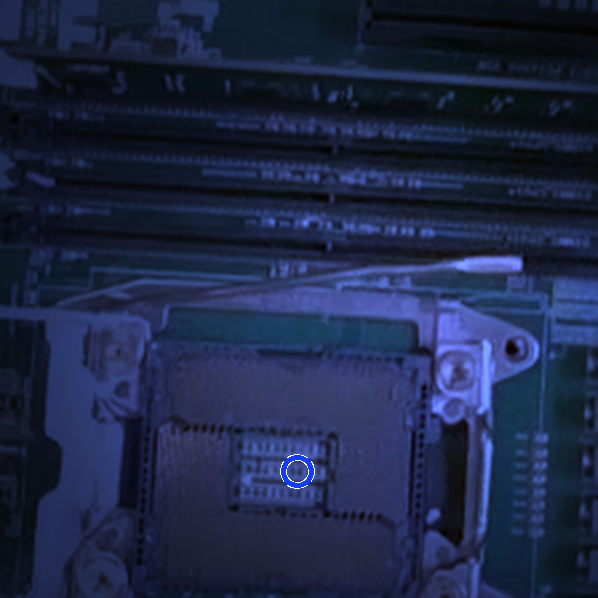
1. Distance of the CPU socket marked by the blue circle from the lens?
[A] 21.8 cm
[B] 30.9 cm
[A]
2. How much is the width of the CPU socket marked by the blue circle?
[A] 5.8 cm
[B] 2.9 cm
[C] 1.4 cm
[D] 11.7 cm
[A]
